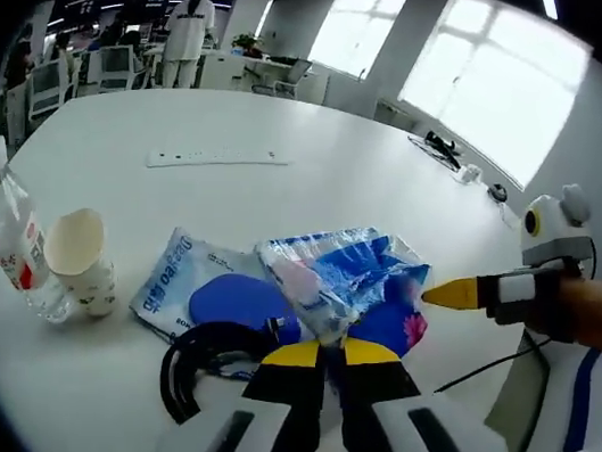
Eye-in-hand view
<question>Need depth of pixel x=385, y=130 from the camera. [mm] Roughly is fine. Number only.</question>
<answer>1146</answer>
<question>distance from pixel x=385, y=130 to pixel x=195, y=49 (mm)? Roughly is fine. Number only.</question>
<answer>2135</answer>
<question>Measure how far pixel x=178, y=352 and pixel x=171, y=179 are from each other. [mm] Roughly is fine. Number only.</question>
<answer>273</answer>
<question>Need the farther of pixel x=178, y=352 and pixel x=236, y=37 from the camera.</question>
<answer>pixel x=236, y=37</answer>
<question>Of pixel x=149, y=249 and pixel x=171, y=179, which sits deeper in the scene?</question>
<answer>pixel x=171, y=179</answer>
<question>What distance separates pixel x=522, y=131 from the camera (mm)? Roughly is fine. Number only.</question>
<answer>1353</answer>
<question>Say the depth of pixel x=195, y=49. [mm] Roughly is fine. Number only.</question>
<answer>1790</answer>
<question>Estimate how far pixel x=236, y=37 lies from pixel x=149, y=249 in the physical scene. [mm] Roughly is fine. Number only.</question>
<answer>4047</answer>
